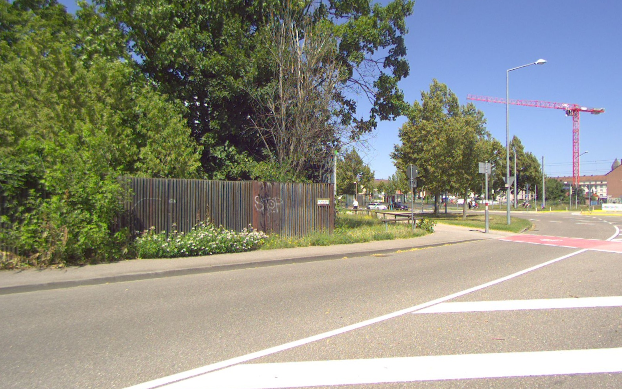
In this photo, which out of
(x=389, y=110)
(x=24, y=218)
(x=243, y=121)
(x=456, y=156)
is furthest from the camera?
(x=456, y=156)

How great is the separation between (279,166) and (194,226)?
13.7ft

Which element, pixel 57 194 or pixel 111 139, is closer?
pixel 57 194

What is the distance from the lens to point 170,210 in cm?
1088

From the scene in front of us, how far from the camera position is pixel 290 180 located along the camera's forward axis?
13316 millimetres

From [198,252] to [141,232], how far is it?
1.54 metres

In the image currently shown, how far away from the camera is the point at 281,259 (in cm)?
1001

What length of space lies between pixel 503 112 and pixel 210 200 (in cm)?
2085

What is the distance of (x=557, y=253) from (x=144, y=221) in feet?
37.2

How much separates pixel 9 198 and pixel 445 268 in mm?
9734

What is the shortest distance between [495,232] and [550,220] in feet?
40.7

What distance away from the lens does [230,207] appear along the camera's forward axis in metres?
12.0

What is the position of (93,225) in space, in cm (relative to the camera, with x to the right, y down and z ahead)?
(-482, 66, 856)

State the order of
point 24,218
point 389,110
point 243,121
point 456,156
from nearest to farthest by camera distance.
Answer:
point 24,218, point 243,121, point 389,110, point 456,156

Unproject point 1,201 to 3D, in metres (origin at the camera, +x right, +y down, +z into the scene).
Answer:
(-6.77, 0.14, 8.44)

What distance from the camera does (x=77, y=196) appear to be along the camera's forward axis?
920 centimetres

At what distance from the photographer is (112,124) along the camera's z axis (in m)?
11.3

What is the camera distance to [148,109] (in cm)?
1144

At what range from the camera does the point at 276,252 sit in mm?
10539

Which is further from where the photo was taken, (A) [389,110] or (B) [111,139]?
(A) [389,110]

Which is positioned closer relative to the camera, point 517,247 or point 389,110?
point 517,247

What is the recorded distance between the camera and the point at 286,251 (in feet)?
35.1

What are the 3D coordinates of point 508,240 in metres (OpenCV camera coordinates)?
(7.24, 1.63, 14.21)
